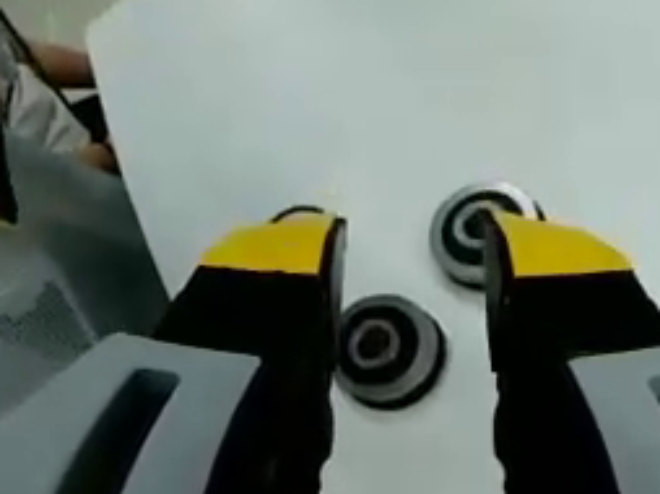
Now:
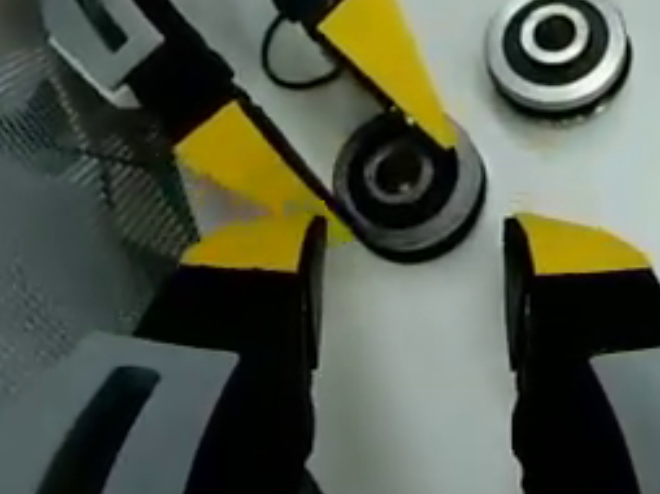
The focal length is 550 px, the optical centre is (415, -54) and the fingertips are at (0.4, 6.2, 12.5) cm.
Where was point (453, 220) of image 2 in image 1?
[418, 371]
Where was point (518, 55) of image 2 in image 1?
[457, 243]
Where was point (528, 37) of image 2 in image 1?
[461, 228]
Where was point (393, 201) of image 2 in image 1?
[373, 365]
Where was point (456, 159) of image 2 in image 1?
[416, 328]
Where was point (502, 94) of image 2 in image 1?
[451, 276]
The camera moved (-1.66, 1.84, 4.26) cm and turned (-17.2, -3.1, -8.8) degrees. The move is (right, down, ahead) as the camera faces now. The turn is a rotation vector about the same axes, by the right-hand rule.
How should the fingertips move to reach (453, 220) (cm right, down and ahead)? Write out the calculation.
Match in image 1: (418, 371)
Lens distortion: too large to triangulate
Depth by eye ≈ 12.7 cm
Right of the camera ≈ 1.0 cm
Down from the camera ≈ 6.9 cm
From the fingertips = (right, down, depth) - fingertips = (1.0, 6.9, 12.7) - (0.4, 6.2, 12.5) = (0.6, 0.7, 0.2) cm
Between the fingers? yes
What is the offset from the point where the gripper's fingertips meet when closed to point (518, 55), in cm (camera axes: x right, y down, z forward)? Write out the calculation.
Match in image 1: (457, 243)
Lens distortion: large, but it has little effect on this depth
Corrected for the turn = (457, 243) rotated by (17.2, 3.1, 8.8) degrees = (452, 60)
Parallax in x = 452 - 518 = -66 px
Pixels from centre = 452 - 415 = 37 px
Depth = (focal length × move right - pixels from centre × move ahead) / parallax = (550 × (-1.66) - 37 × 4.26) / (-66) = (-913 - 157.62) / (-66) = -1070.62 / (-66) = 16.2 cm
Right of the camera = (x - centre x) × depth / focal length = (518 - 415) × 16.2 / 550 = 3.0 cm
Down from the camera = (y - centre y) × depth / focal length = (55 - (-54)) × 16.2 / 550 = 3.2 cm
From the fingertips = (right, down, depth) - fingertips = (3.0, 3.2, 16.2) - (0.4, 6.2, 12.5) = (2.6, -3.0, 3.7) cm
Between the fingers? no
